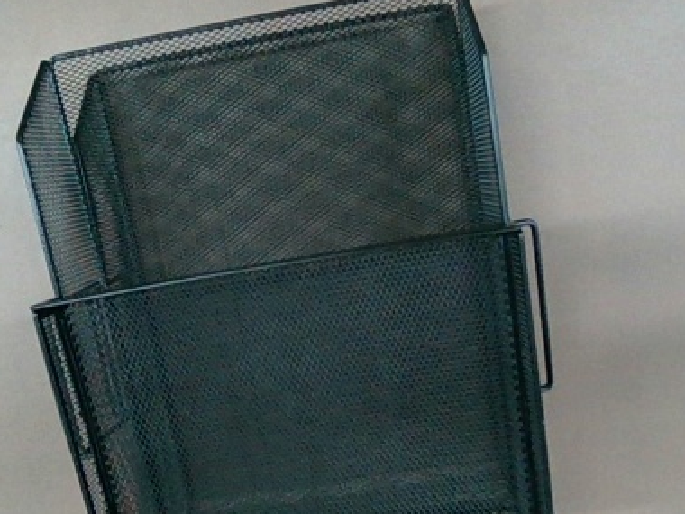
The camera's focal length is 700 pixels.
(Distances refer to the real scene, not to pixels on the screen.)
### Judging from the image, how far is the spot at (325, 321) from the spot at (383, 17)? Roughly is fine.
approximately 21 cm

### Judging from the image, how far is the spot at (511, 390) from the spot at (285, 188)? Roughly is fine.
approximately 20 cm

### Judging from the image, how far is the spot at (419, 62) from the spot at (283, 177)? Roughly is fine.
approximately 12 cm

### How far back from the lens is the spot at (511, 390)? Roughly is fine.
approximately 41 cm

